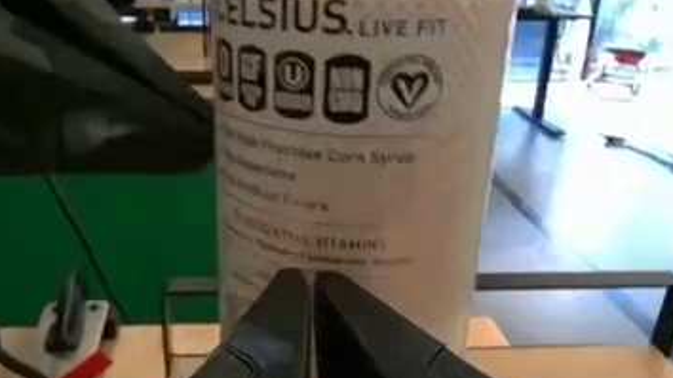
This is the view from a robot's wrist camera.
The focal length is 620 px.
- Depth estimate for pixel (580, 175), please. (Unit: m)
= 3.56
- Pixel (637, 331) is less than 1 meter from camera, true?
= No
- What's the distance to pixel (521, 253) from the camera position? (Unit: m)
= 2.59
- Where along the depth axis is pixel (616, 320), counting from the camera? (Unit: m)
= 2.15
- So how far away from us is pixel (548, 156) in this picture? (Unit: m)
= 3.85
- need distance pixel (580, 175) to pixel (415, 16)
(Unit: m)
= 3.71
